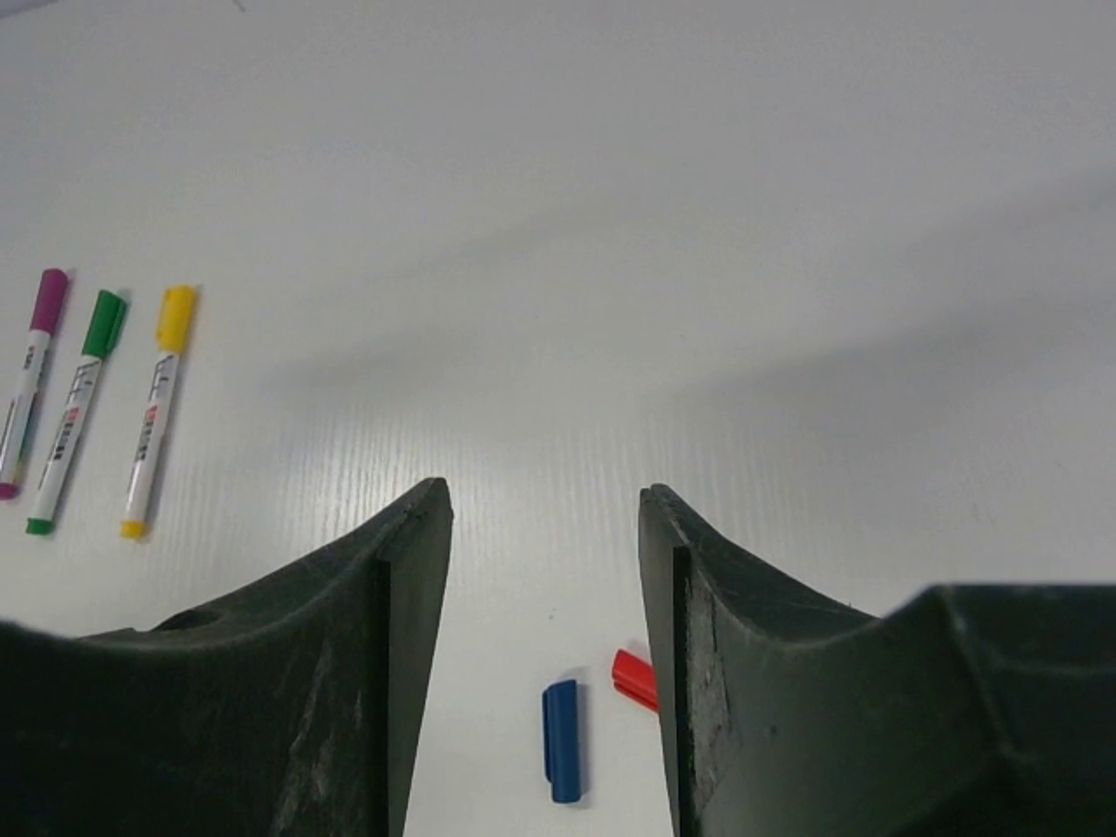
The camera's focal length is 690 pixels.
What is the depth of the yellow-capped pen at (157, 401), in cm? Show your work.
Physical size ≈ 13.8 cm
Edge pixels: (129, 535), (182, 287)
Size in the image = sqrt((182 - 129)^2 + (535 - 287)^2) = 254 px
Depth = focal length * physical size / size in the image = 690 * 13.8 / 254 = 37.5 cm
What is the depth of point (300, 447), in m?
0.334
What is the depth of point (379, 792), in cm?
9.6
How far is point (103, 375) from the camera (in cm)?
38.2
